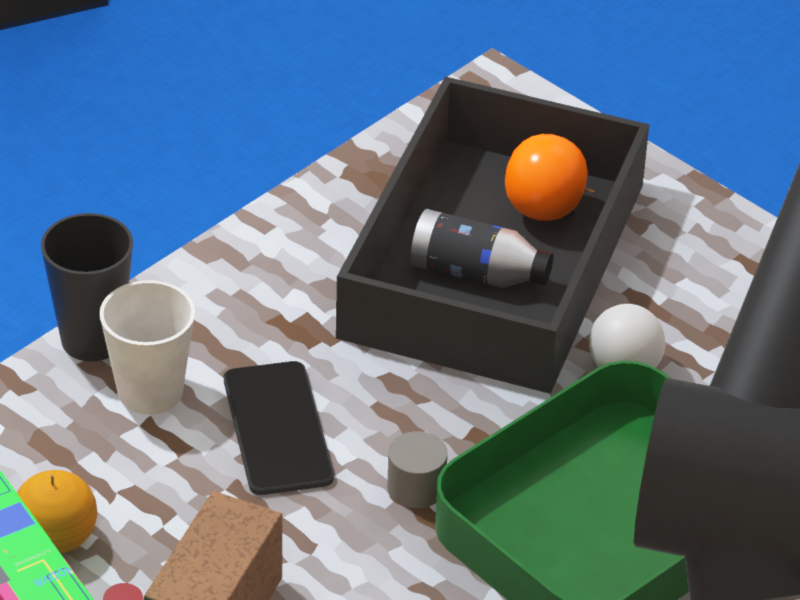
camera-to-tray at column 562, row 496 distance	2.55 meters
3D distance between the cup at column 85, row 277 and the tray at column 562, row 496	0.45 meters
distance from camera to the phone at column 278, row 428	2.59 meters
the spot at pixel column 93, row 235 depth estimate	2.64 meters
